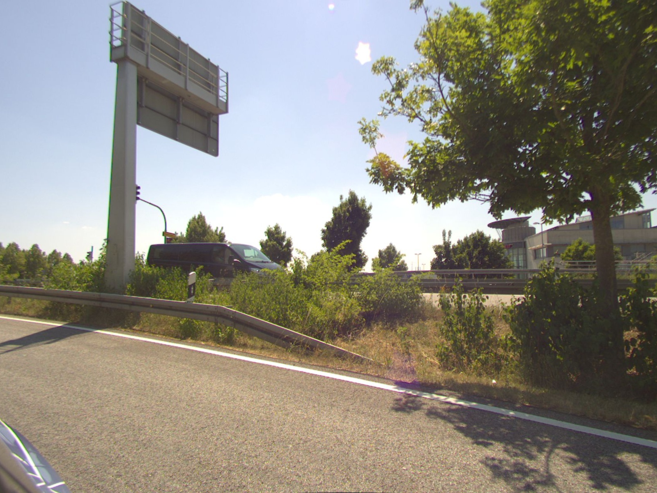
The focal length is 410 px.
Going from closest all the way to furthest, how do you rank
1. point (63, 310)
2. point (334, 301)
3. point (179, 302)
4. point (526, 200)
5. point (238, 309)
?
point (526, 200)
point (334, 301)
point (238, 309)
point (179, 302)
point (63, 310)

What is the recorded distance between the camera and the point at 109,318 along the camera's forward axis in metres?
9.60

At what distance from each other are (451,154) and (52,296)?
10696 mm

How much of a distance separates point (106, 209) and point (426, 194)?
9156mm

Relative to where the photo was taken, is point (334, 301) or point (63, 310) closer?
point (334, 301)

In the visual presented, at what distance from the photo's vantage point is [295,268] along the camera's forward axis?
942cm

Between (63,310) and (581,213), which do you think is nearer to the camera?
(581,213)

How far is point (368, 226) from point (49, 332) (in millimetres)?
30042

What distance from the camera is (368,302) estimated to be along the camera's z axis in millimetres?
8349

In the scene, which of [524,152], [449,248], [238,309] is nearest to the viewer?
[524,152]

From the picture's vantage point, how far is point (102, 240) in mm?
11408

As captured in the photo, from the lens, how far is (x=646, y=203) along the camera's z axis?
523cm

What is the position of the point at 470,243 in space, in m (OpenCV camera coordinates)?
(15.72, -0.27, 44.55)

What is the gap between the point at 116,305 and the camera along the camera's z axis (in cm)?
928

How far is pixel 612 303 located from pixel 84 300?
1061 cm

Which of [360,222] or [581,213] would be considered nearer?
[581,213]

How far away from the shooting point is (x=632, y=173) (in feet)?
13.0

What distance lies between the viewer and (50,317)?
10519 millimetres

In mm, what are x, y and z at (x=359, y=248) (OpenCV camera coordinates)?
(2782, 186, 36705)

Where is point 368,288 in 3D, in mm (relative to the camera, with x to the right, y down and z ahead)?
(835, 854, 8535)

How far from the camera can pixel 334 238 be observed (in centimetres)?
3586

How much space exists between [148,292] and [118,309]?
0.93 metres

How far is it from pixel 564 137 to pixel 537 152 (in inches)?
15.2
